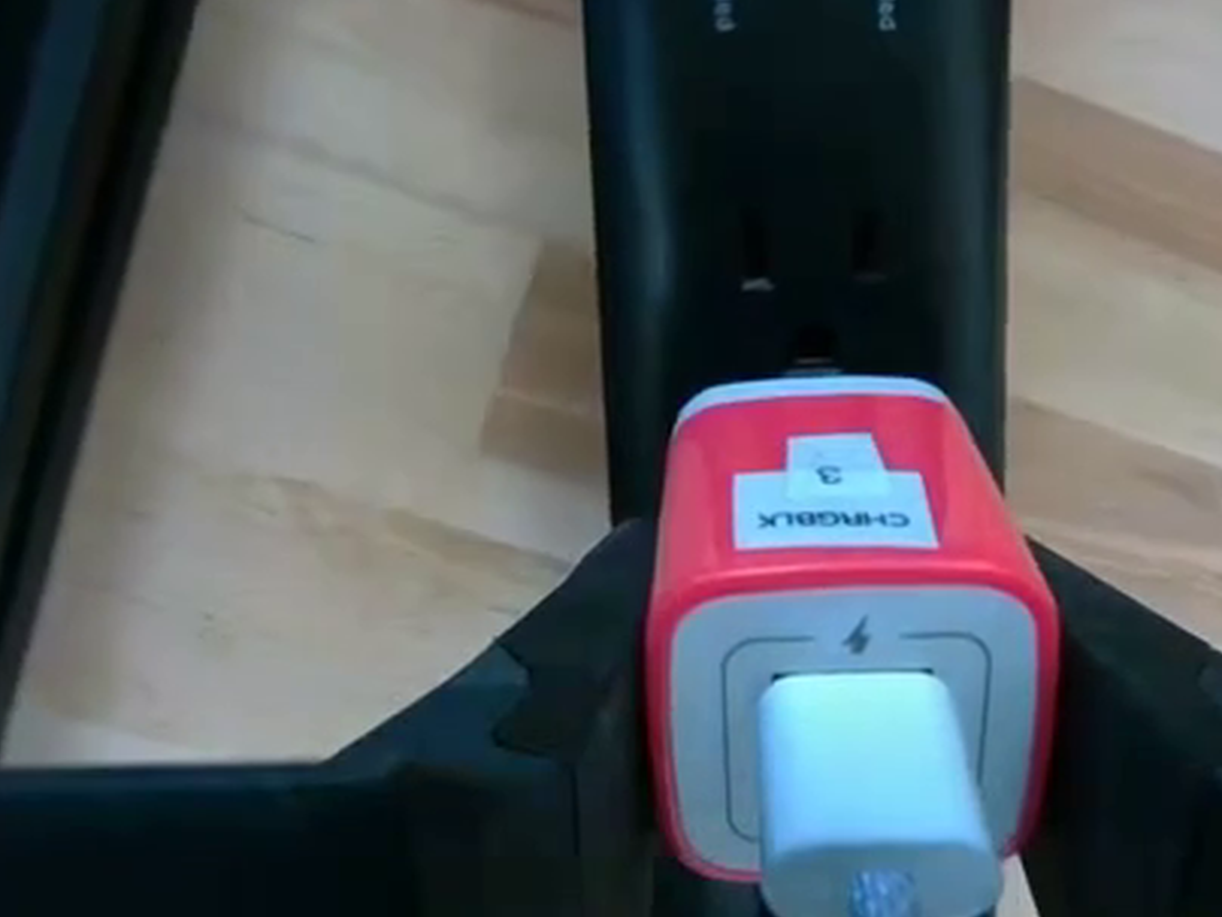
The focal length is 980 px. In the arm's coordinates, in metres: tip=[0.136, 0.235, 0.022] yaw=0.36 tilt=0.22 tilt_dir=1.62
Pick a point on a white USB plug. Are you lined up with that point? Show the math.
White USB plug: pixel (869, 785)
Where the gripper would land: (825, 564)
Error right in the image ≈ -0.003 m
Error up in the image ≈ -0.002 m
Image right, in the arm's axes = (cos(yaw), sin(yaw)) = (cos(0.36), sin(0.36)) = (0.936, 0.352)
Image up, in the arm's axes = (-sin(yaw), cos(yaw)) = (-0.352, 0.936)
Move = error right * image right + error up * image up = -0.003 * (0.936, 0.352) + (-0.002) * (-0.352, 0.936) = (-0.002, -0.003) m
Target = tip + move = (0.136, 0.235) + (-0.002, -0.003) = (0.134, 0.232) m
Distance to move = sqrt((-0.002)^2 + (-0.003)^2) = 0.004 m
Lined up (within 0.02 m)? 0.004 < 0.02, so yes
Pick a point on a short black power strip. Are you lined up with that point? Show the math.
Short black power strip: pixel (803, 143)
Where the gripper would land: (825, 564)
Error right in the image ≈ -0.003 m
Error up in the image ≈ 0.045 m
Image right, in the arm's axes = (cos(yaw), sin(yaw)) = (cos(0.36), sin(0.36)) = (0.936, 0.352)
Image up, in the arm's axes = (-sin(yaw), cos(yaw)) = (-0.352, 0.936)
Move = error right * image right + error up * image up = -0.003 * (0.936, 0.352) + 0.045 * (-0.352, 0.936) = (-0.019, 0.041) m
Target = tip + move = (0.136, 0.235) + (-0.019, 0.041) = (0.117, 0.276) m
Distance to move = sqrt((-0.019)^2 + 0.041^2) = 0.045 m
Lined up (within 0.02 m)? 0.045 >= 0.02, so no
